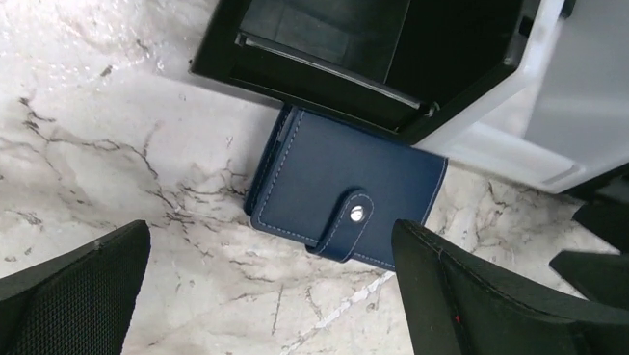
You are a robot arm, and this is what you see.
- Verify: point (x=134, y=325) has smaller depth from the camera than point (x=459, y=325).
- nope
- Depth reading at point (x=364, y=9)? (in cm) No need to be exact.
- That's 22 centimetres.
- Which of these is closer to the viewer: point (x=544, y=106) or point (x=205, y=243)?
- Point (x=205, y=243) is in front.
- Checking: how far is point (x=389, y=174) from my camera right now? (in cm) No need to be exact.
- Depth: 23 centimetres.
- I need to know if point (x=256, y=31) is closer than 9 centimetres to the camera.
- nope
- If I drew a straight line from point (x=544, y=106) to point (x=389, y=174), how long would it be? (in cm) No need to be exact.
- Somewhere around 13 centimetres.
